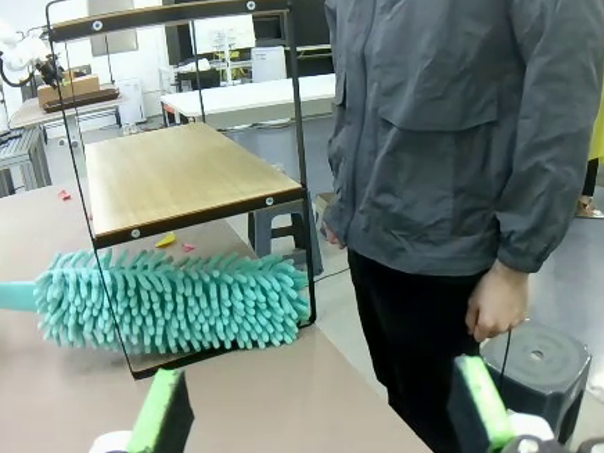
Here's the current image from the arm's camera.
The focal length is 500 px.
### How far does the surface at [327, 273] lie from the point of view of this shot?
About 2.435 metres from the camera.

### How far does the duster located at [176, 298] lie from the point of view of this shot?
About 0.487 metres from the camera.

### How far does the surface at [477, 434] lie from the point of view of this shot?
About 0.108 metres from the camera.

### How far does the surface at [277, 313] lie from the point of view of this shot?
About 0.515 metres from the camera.

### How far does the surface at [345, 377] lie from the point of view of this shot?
About 0.468 metres from the camera.

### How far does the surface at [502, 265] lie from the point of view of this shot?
About 0.554 metres from the camera.

